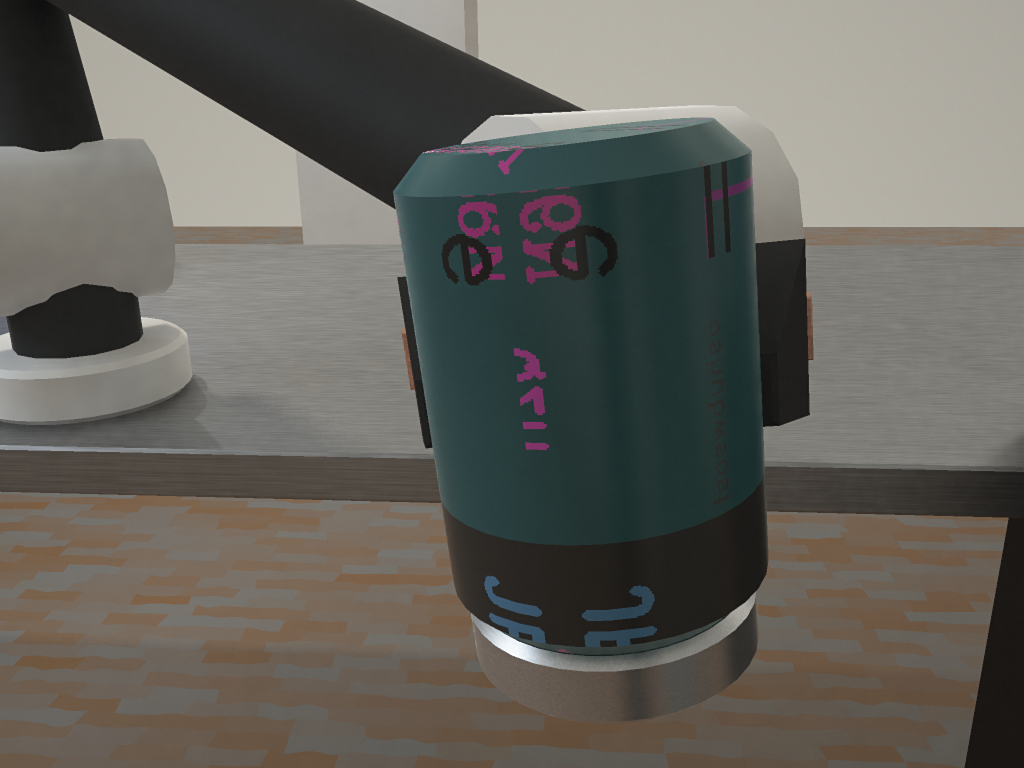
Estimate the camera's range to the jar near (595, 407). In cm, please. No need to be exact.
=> 15
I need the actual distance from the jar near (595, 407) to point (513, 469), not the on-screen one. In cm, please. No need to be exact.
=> 2
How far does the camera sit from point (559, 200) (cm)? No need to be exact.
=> 14
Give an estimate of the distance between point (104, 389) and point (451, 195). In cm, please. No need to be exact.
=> 49
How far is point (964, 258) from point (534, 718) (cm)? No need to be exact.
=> 84
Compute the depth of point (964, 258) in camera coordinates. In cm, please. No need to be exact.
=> 101
